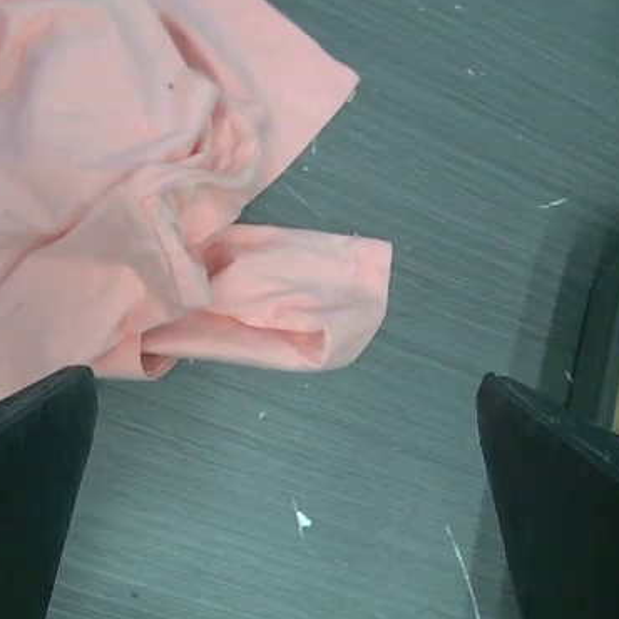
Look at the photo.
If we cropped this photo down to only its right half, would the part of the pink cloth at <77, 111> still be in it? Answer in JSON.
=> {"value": "no"}
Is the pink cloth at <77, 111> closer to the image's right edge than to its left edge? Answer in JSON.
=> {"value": "no"}
